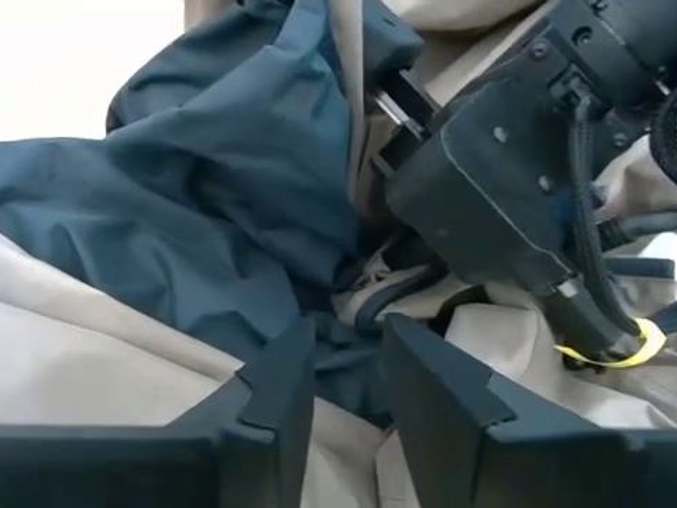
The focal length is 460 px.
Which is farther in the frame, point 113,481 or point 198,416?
point 198,416

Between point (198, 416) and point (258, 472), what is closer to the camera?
point (258, 472)

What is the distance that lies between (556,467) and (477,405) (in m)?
0.018

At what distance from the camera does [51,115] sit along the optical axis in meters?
0.281

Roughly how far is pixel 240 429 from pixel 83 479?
0.041ft

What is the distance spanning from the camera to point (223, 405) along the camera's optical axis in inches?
2.43

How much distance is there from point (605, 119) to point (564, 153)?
1.5 cm

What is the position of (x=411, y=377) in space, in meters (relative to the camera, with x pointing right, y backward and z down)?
(0.014, -0.087, 0.023)

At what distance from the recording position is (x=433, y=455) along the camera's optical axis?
0.078m

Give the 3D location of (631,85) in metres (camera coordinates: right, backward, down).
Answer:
(0.082, -0.133, -0.048)

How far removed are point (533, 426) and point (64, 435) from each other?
5.4 cm

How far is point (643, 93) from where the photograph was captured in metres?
0.134

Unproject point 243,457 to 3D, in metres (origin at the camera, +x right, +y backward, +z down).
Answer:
(-0.007, -0.034, 0.016)

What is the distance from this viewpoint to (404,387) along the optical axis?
0.302ft

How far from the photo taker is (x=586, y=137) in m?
0.133

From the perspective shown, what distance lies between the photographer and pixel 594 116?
13.4 cm

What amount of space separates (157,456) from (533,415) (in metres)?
0.050

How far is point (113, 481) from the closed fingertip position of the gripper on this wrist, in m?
0.079

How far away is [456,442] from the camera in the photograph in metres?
0.070

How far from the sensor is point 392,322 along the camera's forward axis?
0.337 feet

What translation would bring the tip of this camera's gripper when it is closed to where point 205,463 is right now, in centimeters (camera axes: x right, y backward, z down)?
(-1.4, 7.6, -0.4)
